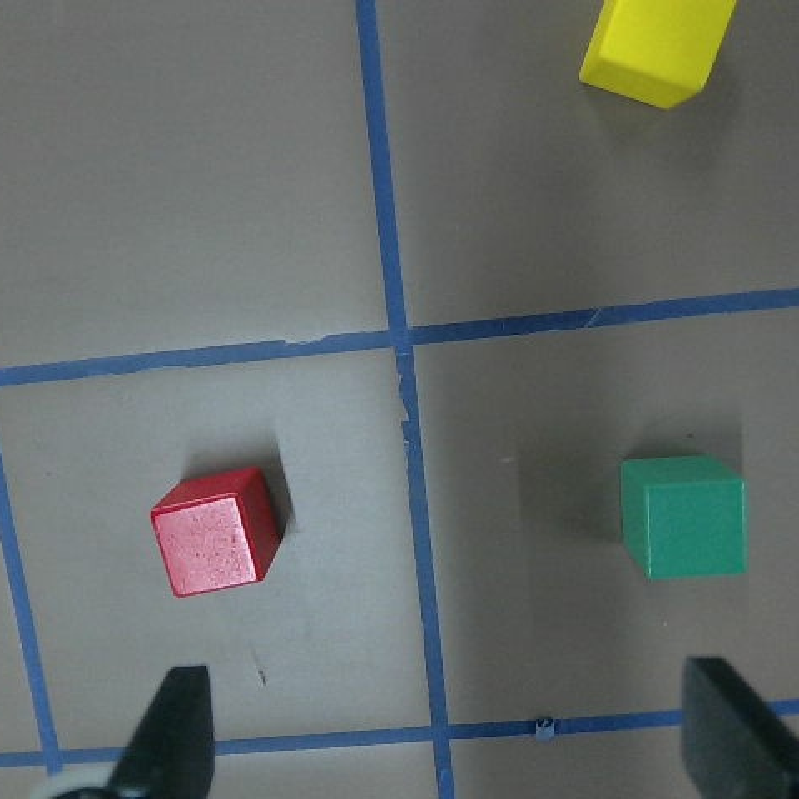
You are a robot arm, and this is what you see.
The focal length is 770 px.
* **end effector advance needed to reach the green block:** 21.8 cm.
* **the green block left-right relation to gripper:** Right.
